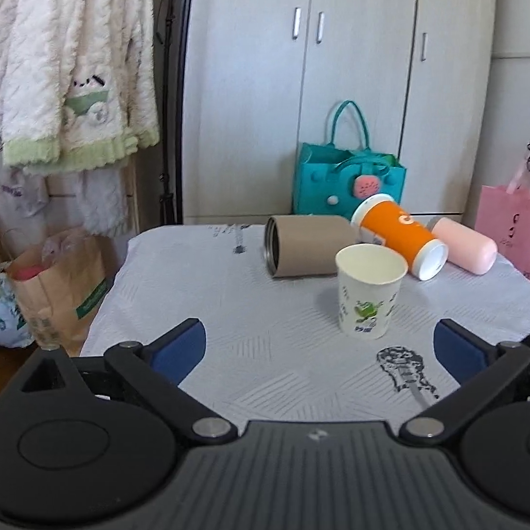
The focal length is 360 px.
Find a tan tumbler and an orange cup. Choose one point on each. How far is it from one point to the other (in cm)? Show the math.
Tan tumbler: pixel (306, 245), depth ≈ 42.5 cm
Orange cup: pixel (400, 237), depth ≈ 49.2 cm
Gap in the image plane ≈ 12.9 cm
Depth gap = 49.2 − 42.5 = 6.7 cm
Distance = √(gap in the image plane² + depth gap²) = √(12.9² + 6.7²) = 14.5 cm
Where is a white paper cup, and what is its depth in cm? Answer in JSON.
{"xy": [370, 295], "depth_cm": 32.6}
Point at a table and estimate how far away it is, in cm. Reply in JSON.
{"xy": [263, 350], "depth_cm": 32.9}
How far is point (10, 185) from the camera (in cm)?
86.8
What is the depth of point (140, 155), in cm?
111.7
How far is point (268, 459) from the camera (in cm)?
5.2
